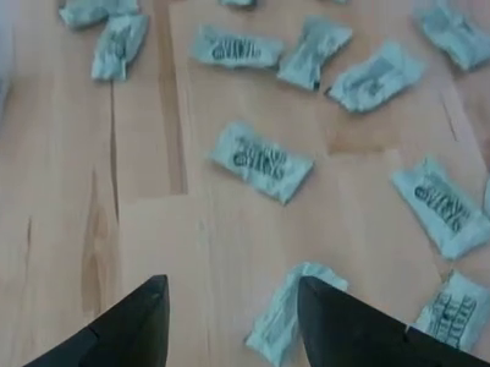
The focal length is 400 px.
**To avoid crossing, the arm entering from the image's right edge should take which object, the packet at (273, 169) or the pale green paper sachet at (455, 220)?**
the pale green paper sachet

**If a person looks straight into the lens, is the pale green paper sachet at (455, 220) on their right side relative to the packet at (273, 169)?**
no

